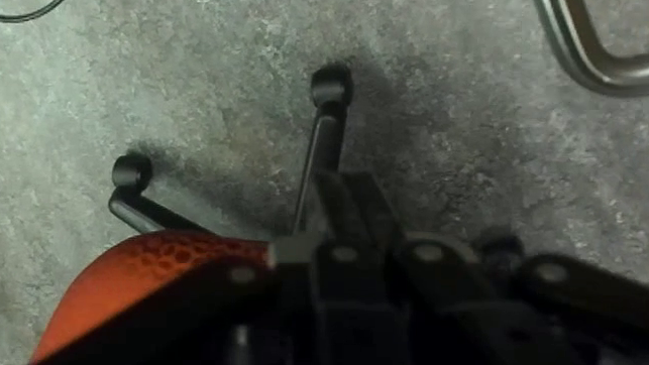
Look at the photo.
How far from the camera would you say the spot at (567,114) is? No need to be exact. Around 0.98 m.
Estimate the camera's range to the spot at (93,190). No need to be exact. Roughly 1.18 m from the viewpoint.
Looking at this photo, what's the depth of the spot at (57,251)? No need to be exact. Somewhere near 1.26 m.
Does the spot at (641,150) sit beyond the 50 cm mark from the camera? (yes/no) Yes.
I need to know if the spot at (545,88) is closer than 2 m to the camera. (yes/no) Yes.
